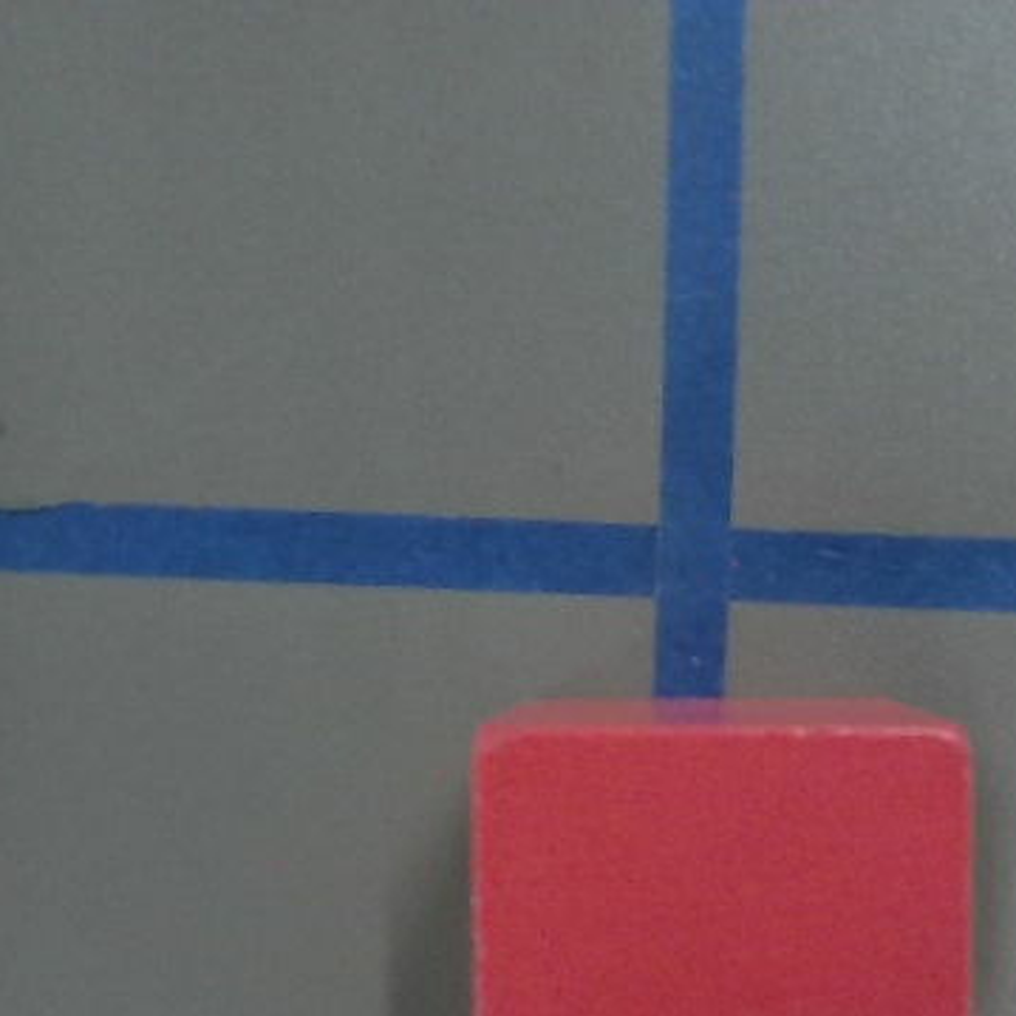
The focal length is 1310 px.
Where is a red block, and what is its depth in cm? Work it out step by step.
Location: (723, 890)
Endpoints: (476, 950), (969, 950)
Span in the image = 969 - 476 = 493 px
Real span ≈ 5.1 cm
Distance from the camera = focal length × real span / span in the image = 1310 × 5.1 / 493 = 13.6 cm
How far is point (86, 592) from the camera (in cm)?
18.3
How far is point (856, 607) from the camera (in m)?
0.18
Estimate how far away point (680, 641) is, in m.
0.18
